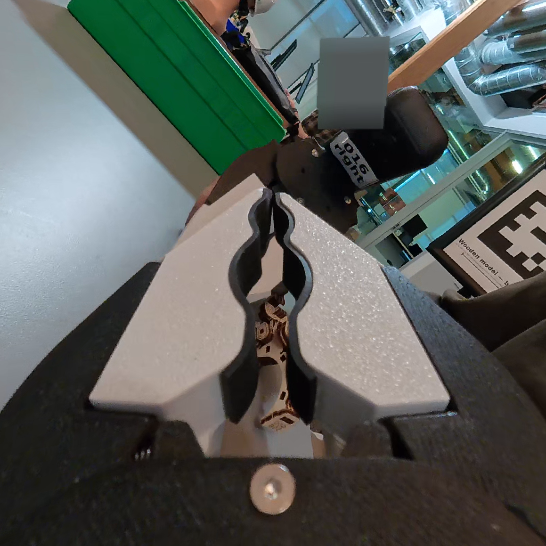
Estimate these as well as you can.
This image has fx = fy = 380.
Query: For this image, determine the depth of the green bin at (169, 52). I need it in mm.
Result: That's 410 mm.
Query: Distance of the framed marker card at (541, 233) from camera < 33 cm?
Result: No
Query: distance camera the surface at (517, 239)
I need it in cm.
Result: 74.4 cm, roughly.
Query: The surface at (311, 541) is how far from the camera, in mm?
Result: Its depth is about 50 mm.
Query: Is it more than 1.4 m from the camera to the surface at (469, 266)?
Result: No
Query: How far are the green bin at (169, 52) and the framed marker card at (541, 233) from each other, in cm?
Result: I get 74.1 cm.
